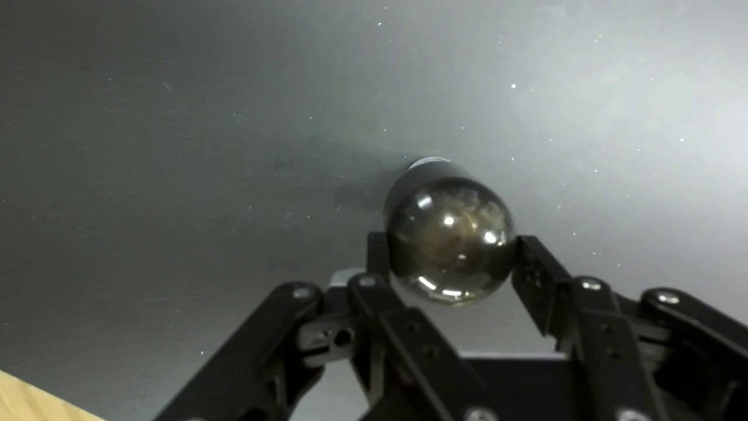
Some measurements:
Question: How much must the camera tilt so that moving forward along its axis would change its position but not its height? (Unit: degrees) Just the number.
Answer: 76

